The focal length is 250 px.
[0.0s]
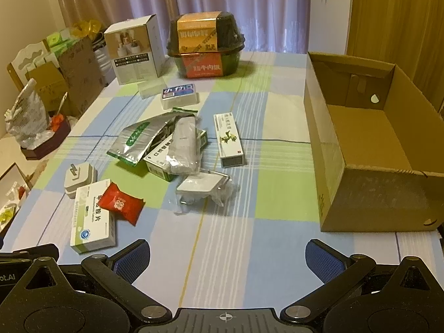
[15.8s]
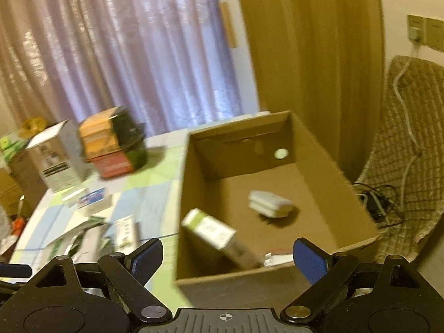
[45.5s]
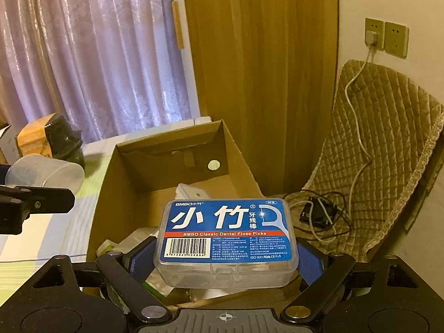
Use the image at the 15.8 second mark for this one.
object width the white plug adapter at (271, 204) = 0.043 m
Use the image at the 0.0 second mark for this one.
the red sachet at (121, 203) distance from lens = 0.347 m
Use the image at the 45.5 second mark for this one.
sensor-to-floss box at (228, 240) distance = 0.124 m
